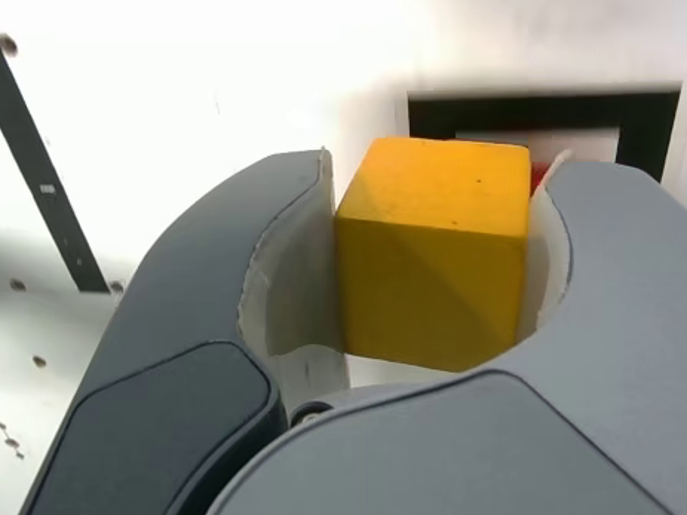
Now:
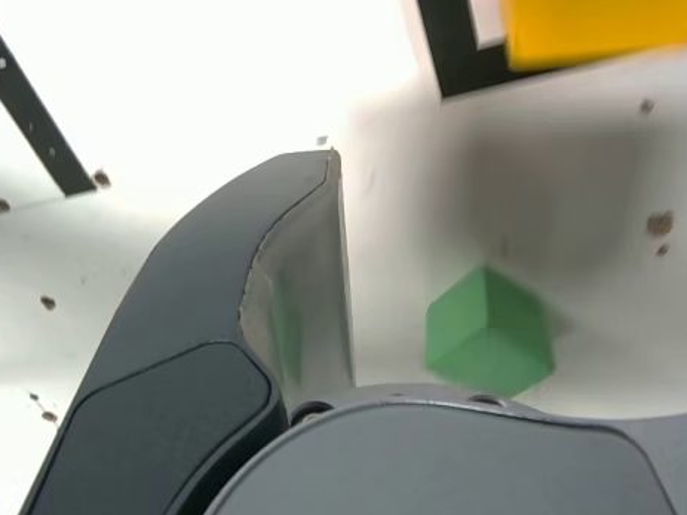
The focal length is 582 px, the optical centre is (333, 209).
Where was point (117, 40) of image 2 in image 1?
[160, 200]
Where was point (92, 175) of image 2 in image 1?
[109, 284]
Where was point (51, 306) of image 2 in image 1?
[41, 364]
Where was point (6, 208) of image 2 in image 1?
[22, 288]
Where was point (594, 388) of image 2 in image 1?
hidden
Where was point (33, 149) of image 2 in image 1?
[60, 253]
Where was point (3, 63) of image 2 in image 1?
[52, 189]
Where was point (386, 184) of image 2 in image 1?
hidden
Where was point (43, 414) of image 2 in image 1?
[6, 440]
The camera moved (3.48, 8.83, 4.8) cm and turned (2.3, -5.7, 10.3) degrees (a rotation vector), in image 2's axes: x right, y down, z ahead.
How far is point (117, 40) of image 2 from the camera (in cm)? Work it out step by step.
In image 1: (160, 200)
Lens distortion: small
Corrected for the turn = (160, 200) rotated by (-2.3, 5.7, -10.3) degrees = (224, 248)
Parallax in y = 248 - 40 = 208 px
Pixels from centre = 248 - 209 = 39 px
Depth = (focal length * move down - pixels from centre * move ahead) / parallax = (582 * 8.83 - 39 * 4.8) / 208 = (5139.06 - 187.2) / 208 = 4951.86 / 208 = 23.8 cm
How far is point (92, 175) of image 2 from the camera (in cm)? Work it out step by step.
In image 1: (109, 284)
Lens distortion: small
Corrected for the turn = (109, 284) rotated by (-2.3, 5.7, -10.3) degrees = (190, 338)
Parallax in y = 338 - 175 = 163 px
Pixels from centre = 338 - 209 = 129 px
Depth = (focal length * move down - pixels from centre * move ahead) / parallax = (582 * 8.83 - 129 * 4.8) / 163 = (5139.06 - 619.2) / 163 = 4519.86 / 163 = 27.7 cm
